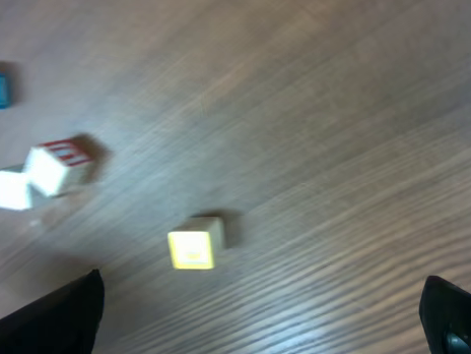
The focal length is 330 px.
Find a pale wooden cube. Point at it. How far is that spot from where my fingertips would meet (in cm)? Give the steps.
Where the fingertips would meet: at (261, 291), depth ~ 9.5 cm
Pale wooden cube: at (58, 164), depth ~ 24.7 cm
Forward = object depth - fingertip depth = 24.7 - 9.5 = 15.2 cm
Right of the fingertips ~ -15.3 cm
Down from the fingertips ~ -3.9 cm
Distance = sqrt(forward**2 + right**2 + down**2) = sqrt(15.2**2 + (-15.3)**2 + (-3.9)**2) = 21.9 cm
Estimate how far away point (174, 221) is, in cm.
27.0
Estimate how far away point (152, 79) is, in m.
0.25
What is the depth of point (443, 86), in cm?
20.4
